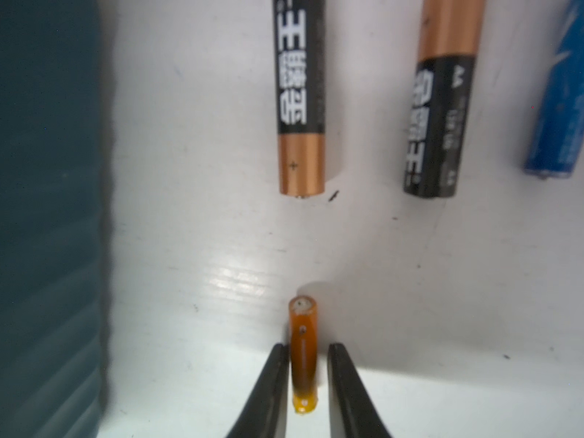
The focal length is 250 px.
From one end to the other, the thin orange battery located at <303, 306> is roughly 4.5 cm.
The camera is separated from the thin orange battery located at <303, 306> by 9.0 cm.
